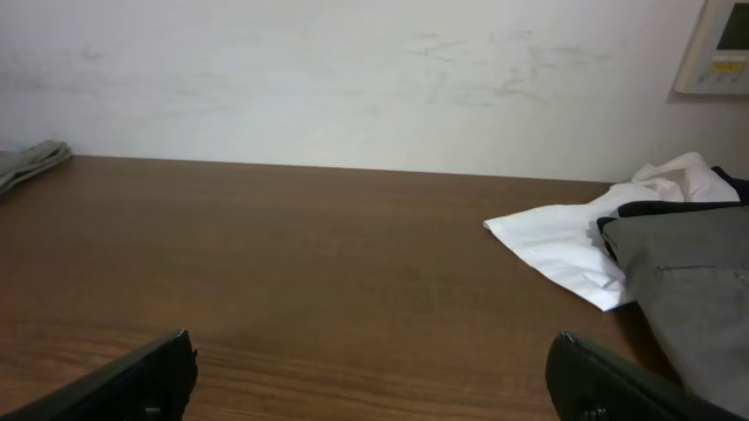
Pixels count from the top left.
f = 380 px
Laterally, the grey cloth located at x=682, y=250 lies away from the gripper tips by 29 centimeters right.
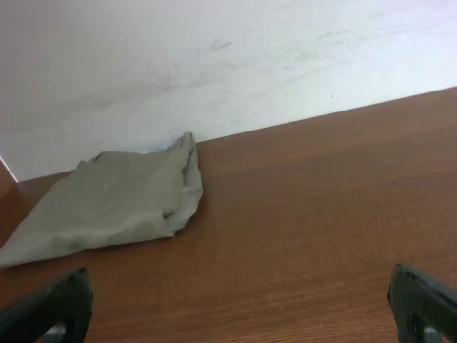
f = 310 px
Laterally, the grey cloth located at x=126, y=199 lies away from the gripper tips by 18 centimeters left.
